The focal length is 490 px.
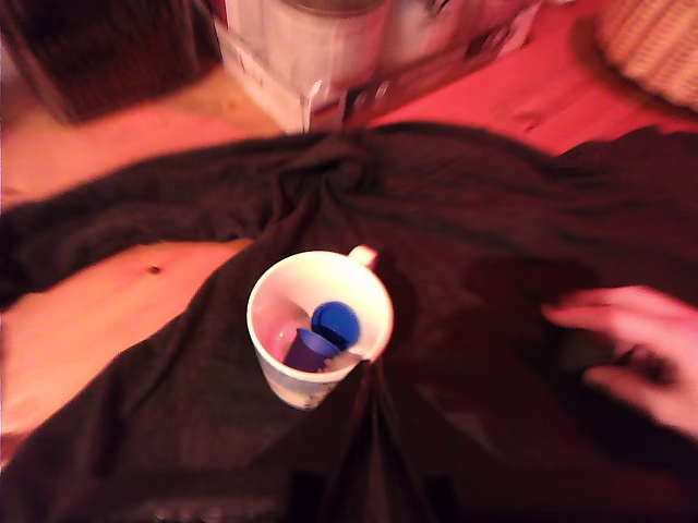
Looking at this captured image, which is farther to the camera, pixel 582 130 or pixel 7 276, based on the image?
pixel 582 130

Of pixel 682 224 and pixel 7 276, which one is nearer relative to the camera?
pixel 7 276

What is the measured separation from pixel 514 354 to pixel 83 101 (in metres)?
0.407

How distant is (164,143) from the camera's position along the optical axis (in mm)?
434

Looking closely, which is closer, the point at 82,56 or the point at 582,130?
the point at 82,56

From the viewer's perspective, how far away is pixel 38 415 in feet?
1.023

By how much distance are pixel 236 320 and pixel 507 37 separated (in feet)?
1.371

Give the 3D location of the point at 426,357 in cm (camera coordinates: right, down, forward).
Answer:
(5.5, 6.7, 35.9)

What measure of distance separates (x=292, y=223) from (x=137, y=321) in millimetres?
131

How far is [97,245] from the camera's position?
14.15 inches

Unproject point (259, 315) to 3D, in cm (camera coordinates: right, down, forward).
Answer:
(-5.6, 3.0, 29.7)

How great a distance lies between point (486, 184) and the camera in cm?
43.1

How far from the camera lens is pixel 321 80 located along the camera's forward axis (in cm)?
40.2

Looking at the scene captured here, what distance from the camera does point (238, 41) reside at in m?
0.438

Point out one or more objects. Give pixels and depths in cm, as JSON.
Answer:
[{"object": "coffee cup", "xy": [319, 328], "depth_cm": 33.9}]

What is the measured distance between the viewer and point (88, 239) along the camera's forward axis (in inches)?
14.05

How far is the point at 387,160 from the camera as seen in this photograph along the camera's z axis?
410mm

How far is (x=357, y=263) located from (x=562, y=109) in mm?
351
